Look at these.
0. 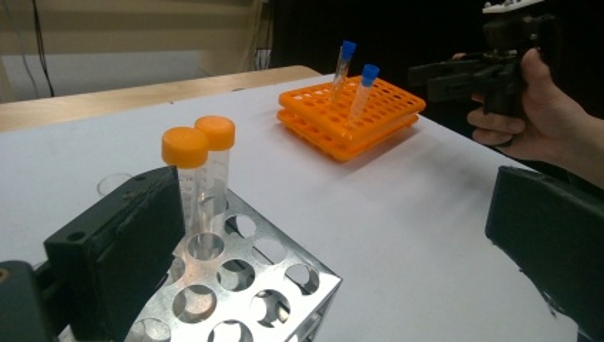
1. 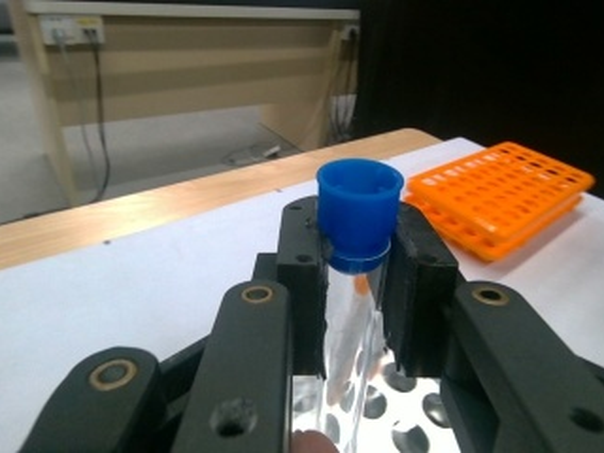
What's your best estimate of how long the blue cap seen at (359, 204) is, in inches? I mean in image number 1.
~1.1 inches
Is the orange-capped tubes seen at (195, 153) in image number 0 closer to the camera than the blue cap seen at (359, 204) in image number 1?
no
